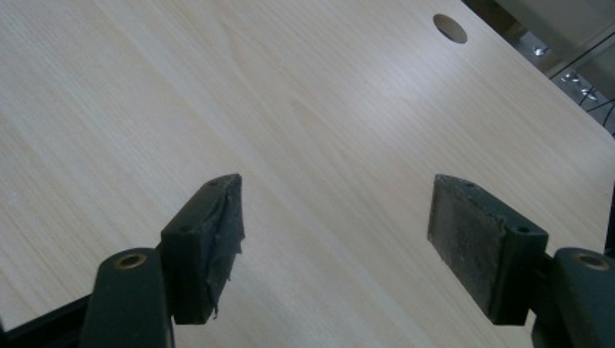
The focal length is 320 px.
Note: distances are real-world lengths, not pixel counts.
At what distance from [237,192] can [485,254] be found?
0.070 m

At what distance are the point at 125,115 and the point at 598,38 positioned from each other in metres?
1.763

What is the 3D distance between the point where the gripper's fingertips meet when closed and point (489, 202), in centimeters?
4.9

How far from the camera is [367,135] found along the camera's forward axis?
0.246m

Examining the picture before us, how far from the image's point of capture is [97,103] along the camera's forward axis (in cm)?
18.1

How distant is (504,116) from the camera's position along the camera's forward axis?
1.095ft

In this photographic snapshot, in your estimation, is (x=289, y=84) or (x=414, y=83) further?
(x=414, y=83)

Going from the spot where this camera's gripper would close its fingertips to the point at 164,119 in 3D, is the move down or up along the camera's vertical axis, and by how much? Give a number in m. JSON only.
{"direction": "up", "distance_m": 0.039}

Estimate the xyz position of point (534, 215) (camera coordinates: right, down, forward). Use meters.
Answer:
(0.200, 0.037, 0.275)

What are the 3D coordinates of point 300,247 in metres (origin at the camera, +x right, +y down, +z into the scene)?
(-0.003, 0.043, 0.185)

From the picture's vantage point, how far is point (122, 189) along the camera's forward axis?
0.539ft

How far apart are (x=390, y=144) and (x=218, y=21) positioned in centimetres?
16.7

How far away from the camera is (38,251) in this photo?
14.0 centimetres

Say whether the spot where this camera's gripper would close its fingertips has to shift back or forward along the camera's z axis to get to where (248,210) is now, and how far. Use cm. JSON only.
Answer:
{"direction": "forward", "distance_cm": 7.1}

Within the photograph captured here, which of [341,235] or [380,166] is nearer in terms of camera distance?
[341,235]

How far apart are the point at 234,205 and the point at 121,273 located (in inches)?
1.45

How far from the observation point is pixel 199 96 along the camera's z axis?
208 millimetres

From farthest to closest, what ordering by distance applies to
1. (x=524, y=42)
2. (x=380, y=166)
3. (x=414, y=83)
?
(x=524, y=42)
(x=414, y=83)
(x=380, y=166)

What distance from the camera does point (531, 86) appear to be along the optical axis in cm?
39.0

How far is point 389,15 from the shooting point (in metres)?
0.346

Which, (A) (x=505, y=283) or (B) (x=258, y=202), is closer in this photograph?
(A) (x=505, y=283)

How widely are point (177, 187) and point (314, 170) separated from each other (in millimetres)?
86

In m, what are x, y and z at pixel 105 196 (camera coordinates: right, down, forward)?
(-0.103, 0.012, 0.160)

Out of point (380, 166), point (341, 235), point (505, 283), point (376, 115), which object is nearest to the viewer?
point (505, 283)

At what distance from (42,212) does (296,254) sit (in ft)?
0.415

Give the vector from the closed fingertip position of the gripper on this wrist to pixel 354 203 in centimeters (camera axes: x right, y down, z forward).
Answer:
(2.3, 1.4, 10.0)

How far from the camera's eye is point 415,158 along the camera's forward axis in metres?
0.254
